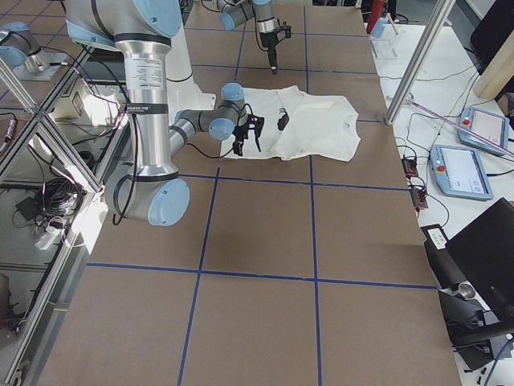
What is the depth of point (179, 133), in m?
0.94
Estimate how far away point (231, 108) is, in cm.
98.4
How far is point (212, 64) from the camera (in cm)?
171.5
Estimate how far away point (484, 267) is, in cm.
88.9
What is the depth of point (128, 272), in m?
1.01
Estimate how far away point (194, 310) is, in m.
0.95
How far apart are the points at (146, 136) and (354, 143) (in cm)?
98.6
